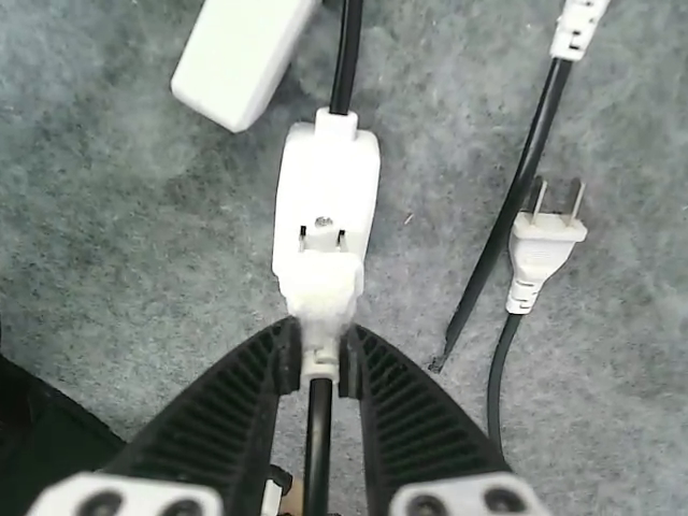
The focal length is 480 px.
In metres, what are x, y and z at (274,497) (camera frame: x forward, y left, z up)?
(0.254, 0.042, -0.124)

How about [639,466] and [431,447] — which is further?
[639,466]

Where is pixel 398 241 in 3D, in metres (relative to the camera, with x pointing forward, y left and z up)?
(0.173, -0.016, 0.006)

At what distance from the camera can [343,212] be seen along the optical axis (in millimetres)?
144

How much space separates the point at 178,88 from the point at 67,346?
141 mm

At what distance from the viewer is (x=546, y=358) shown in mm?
201

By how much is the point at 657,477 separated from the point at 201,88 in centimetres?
27.1

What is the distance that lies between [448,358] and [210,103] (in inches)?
5.42

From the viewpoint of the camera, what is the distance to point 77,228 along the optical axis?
0.17 meters

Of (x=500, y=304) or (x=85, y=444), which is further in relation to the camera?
(x=85, y=444)

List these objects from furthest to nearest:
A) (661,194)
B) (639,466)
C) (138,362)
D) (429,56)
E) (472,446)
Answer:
(639,466) → (138,362) → (661,194) → (429,56) → (472,446)

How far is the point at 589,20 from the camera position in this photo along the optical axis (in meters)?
0.13

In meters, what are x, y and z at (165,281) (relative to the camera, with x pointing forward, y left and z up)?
(0.186, 0.073, -0.009)

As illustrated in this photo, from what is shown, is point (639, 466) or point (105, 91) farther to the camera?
point (639, 466)

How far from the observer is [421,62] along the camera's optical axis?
0.14 m

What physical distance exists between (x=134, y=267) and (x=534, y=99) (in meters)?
0.15

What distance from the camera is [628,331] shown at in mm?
192

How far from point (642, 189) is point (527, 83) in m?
0.06

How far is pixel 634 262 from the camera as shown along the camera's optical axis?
6.87 inches

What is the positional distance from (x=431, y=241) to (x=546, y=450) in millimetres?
132

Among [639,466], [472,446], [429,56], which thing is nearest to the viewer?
[472,446]

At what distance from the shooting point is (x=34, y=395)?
0.706ft

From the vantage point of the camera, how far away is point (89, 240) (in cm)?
17.7
